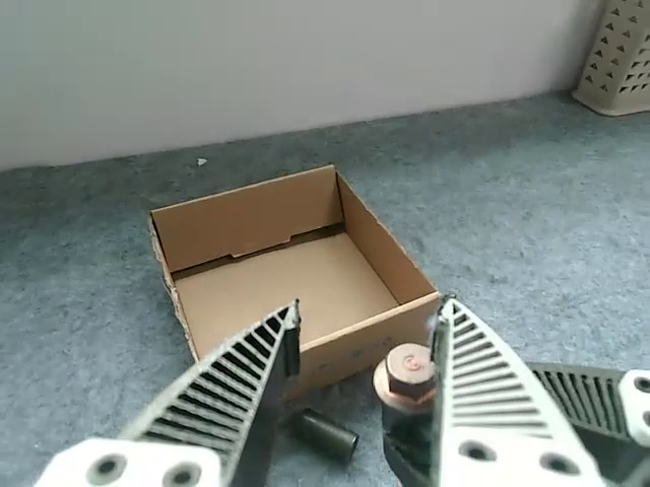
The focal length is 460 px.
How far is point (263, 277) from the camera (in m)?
0.356
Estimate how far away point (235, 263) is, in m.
0.364
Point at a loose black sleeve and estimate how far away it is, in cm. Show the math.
Position in the image: (327, 433)
Edges: (293, 418), (353, 451)
Size in pixels = √((353 - 293)² + (451 - 418)²) = 68 px
Physical size ≈ 4.0 cm
Distance from the camera = focal length · physical size / size in pixels = 460 · 4.0 / 68 = 27.1 cm
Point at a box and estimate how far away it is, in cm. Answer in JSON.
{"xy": [396, 320], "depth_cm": 27.8}
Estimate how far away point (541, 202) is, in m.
0.442
